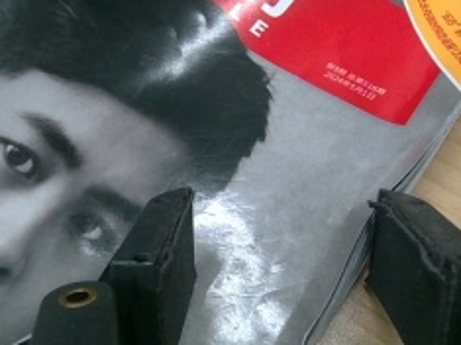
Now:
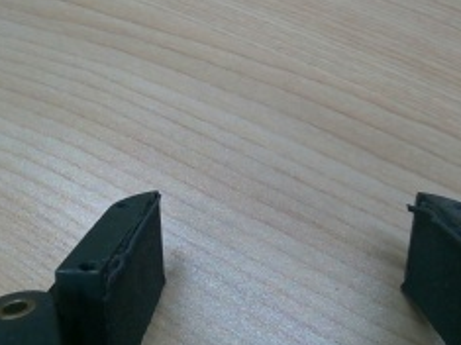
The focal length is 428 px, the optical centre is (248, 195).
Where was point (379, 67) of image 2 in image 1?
out of view
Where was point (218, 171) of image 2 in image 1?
hidden
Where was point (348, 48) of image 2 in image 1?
out of view
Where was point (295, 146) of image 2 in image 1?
out of view
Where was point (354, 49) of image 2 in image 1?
out of view
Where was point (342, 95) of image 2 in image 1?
out of view
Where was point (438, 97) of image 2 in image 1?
out of view
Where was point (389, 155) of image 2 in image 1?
out of view
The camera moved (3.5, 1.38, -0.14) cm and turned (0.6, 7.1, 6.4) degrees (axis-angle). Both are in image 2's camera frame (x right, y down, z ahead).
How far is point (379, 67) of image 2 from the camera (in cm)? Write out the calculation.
Same point in image 1: out of view, so can't triangulate
Depth ≈ 14.4 cm
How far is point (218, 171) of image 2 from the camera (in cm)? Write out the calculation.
Same point in image 1: hidden, so can't triangulate
Depth ≈ 12.3 cm
